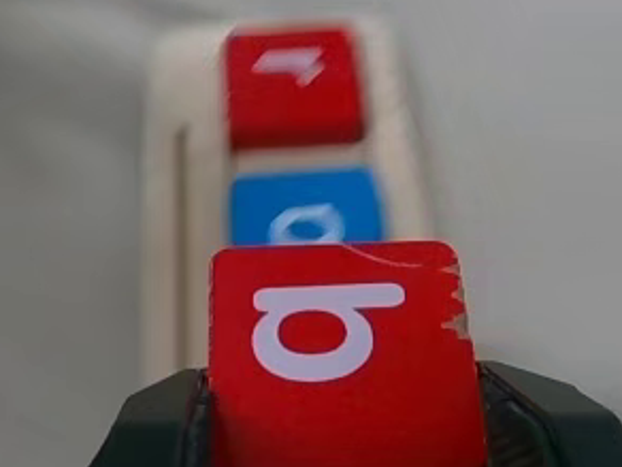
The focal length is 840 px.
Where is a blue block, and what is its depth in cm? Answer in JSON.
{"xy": [297, 207], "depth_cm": 17.8}
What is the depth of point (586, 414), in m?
0.080
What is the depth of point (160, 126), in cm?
20.4
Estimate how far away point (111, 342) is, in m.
0.176
